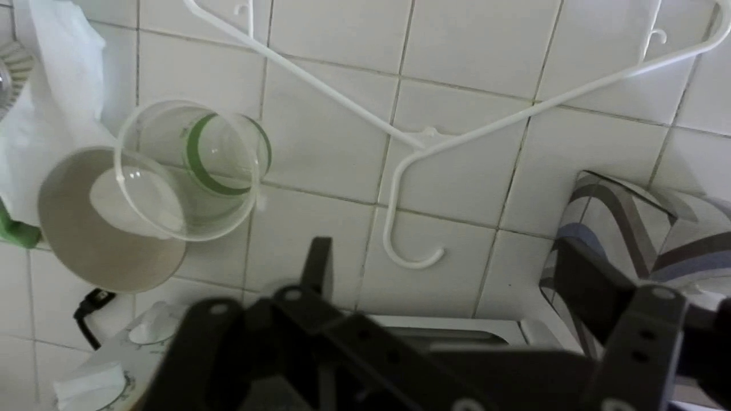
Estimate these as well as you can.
the bowl located at (113,251) observed depth	37.6 centimetres
point (576,152) depth estimate	35.1 centimetres
proximity winner point (474,353) vs point (458,85)	point (474,353)
lens-to-point (352,254) distance	39.5 centimetres
the bowl located at (113,251) to point (458,85) dist	33.4 centimetres
